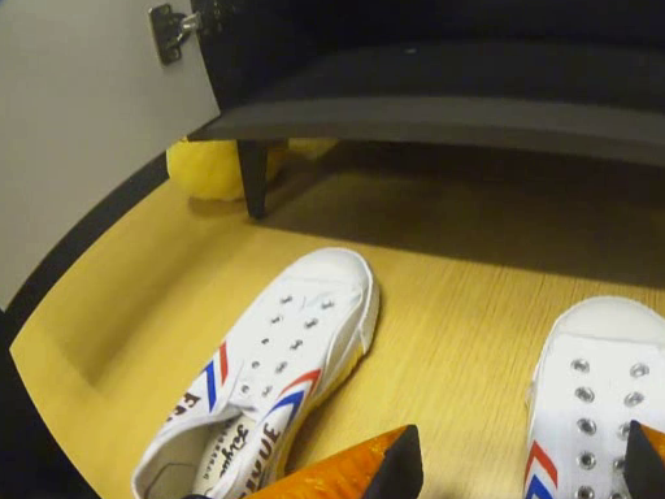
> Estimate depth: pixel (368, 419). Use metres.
Roughly 0.222 m.
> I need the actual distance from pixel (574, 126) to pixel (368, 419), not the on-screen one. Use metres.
Roughly 0.217 m.
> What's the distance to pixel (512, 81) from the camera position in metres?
Roughly 0.259 m.
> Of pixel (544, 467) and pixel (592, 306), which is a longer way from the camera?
Pixel (592, 306).
